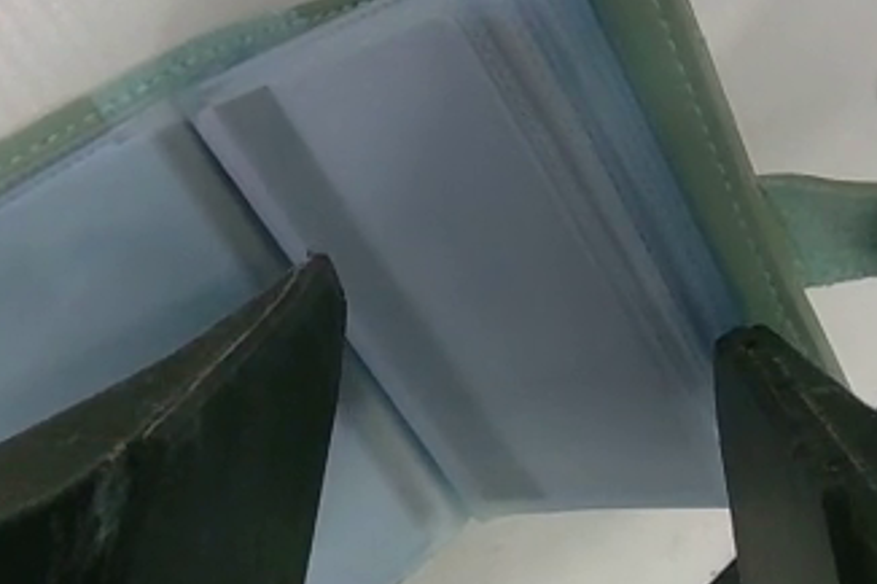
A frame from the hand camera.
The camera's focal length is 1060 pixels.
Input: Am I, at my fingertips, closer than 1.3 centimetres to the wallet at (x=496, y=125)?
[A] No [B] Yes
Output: A
